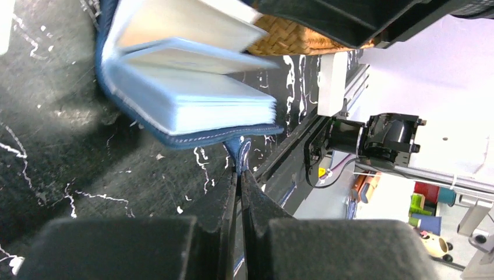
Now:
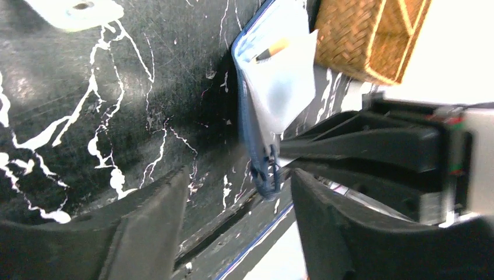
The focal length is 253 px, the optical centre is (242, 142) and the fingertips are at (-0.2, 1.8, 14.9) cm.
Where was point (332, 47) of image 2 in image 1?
[266, 37]
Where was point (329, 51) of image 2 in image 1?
[264, 42]
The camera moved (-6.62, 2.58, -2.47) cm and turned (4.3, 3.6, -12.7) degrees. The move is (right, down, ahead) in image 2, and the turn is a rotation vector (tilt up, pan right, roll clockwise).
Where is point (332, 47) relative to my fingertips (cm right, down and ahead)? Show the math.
Match in image 1: (266, 37)
Lens distortion: small
Corrected for the turn = (266, 37) rotated by (-4.3, -3.6, 12.7) degrees = (269, 65)
Shift in x = 269 - 332 = -63 px
Pixels from centre = 269 - 242 = 27 px
Depth = (focal length * move right - pixels from centre * move ahead) / shift = (253 * (-6.62) - 27 * (-2.47)) / (-63) = (-1674.86 - (-66.69)) / (-63) = -1608.17 / (-63) = 25.5 cm
Right of the camera: about 9.2 cm
Down from the camera: about -9.6 cm
From the fingertips = (right, down, depth) - fingertips = (9.2, -9.6, 25.5) - (-0.2, 1.8, 14.9) = (9.4, -11.4, 10.6) cm
Between the fingers? no
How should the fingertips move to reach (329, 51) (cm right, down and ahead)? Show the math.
Match in image 1: (264, 42)
Lens distortion: small
Corrected for the turn = (264, 42) rotated by (-4.3, -3.6, 12.7) degrees = (267, 69)
Shift in x = 267 - 329 = -62 px
Pixels from centre = 267 - 242 = 25 px
Depth = (focal length * move right - pixels from centre * move ahead) / shift = (253 * (-6.62) - 25 * (-2.47)) / (-62) = (-1674.86 - (-61.75)) / (-62) = -1613.11 / (-62) = 26.0 cm
Right of the camera = (x - centre x) * depth / focal length = (329 - 242) * 26.0 / 253 = 8.9 cm
Down from the camera = (y - centre y) * depth / focal length = (51 - 142) * 26.0 / 253 = -9.4 cm
From the fingertips = (right, down, depth) - fingertips = (8.9, -9.4, 26.0) - (-0.2, 1.8, 14.9) = (9.1, -11.2, 11.1) cm
Between the fingers? no
